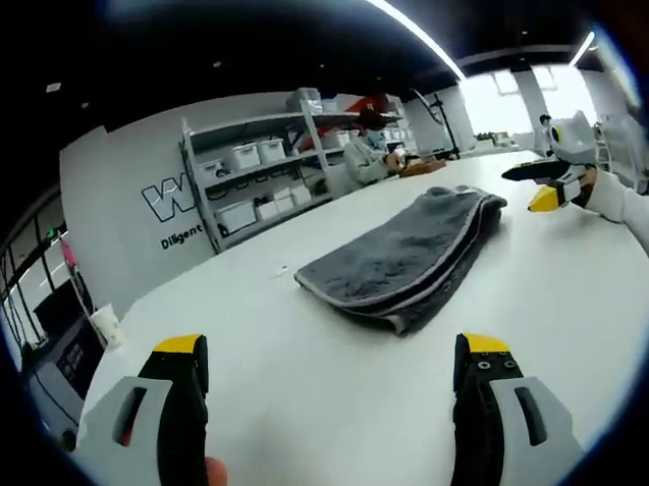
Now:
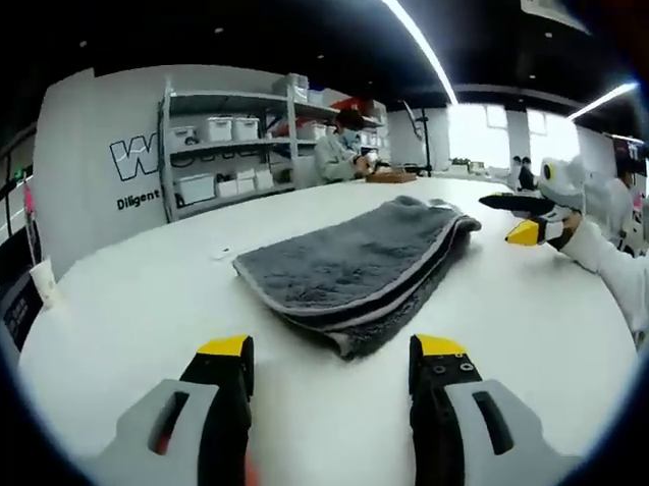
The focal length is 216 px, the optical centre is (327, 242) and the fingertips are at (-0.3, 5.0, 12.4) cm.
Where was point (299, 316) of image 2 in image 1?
[358, 307]
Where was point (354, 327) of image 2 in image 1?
[404, 308]
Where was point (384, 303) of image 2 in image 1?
[426, 285]
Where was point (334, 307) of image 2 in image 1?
[385, 294]
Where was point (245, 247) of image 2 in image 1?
[300, 261]
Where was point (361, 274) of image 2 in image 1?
[404, 266]
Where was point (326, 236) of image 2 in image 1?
[369, 239]
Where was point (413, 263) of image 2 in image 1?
[446, 248]
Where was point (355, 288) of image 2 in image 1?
[401, 278]
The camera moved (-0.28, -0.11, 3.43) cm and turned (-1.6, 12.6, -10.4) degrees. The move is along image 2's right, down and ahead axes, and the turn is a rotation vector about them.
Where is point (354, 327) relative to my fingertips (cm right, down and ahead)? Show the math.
Match in image 1: (404, 308)
Lens distortion: too large to triangulate
Depth ≈ 12.9 cm
Right of the camera ≈ 1.7 cm
Down from the camera ≈ 5.4 cm
Offset = (right, down, depth) − fingertips = (1.7, 5.4, 12.9) − (-0.3, 5.0, 12.4) = (2.0, 0.4, 0.5) cm
Would the fingertips close on that exact spot? yes
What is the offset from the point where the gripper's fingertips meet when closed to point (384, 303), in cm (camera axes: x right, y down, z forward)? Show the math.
Match in image 1: (426, 285)
Lens distortion: too large to triangulate
Depth ≈ 14.6 cm
Right of the camera ≈ 4.1 cm
Down from the camera ≈ 4.3 cm
Offset = (right, down, depth) − fingertips = (4.1, 4.3, 14.6) − (-0.3, 5.0, 12.4) = (4.4, -0.7, 2.2) cm
Would the fingertips close on that exact spot? no
